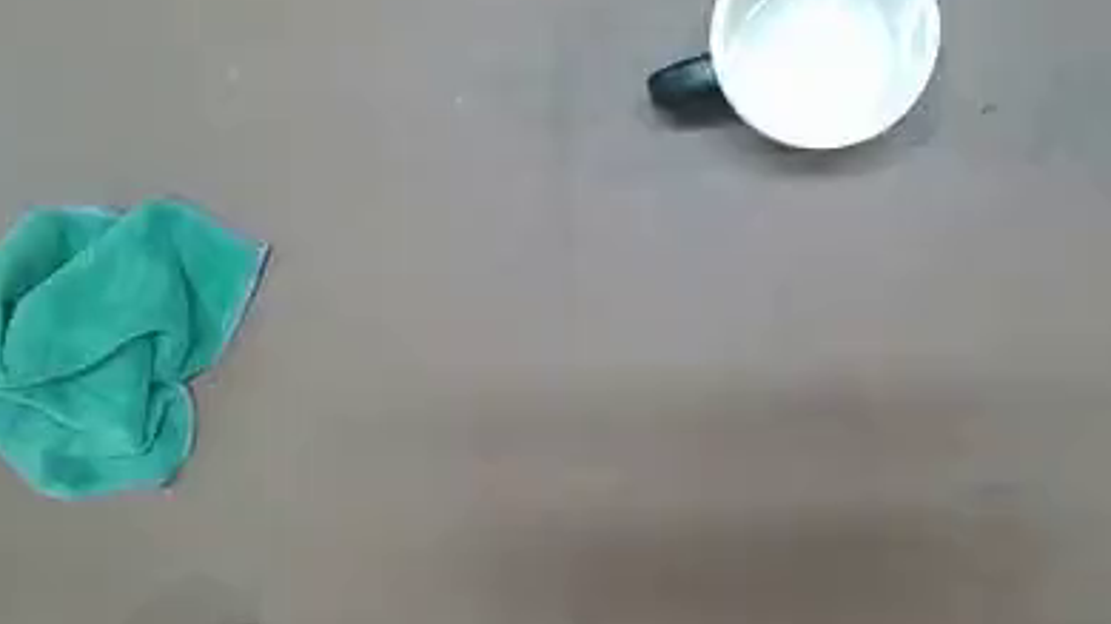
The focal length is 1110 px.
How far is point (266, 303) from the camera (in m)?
0.588
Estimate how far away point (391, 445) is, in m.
0.595
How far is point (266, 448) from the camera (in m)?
0.601
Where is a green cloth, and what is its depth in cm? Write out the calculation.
Pixel: (69, 349)
Edges: (22, 475), (158, 202)
Apparent span = sqrt((158 - 22)^2 + (475 - 202)^2) = 305 px
Real span ≈ 16.0 cm
Depth = focal length * real span / apparent span = 1110 * 16.0 / 305 = 58.2 cm
